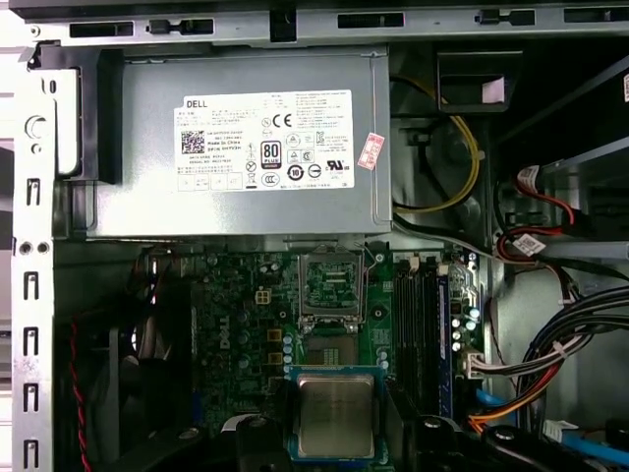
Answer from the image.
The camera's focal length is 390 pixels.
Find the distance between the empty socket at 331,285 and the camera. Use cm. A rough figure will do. 31
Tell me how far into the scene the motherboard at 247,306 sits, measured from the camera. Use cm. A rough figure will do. 30
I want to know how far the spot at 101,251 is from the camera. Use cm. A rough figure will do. 20
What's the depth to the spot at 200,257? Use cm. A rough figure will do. 31
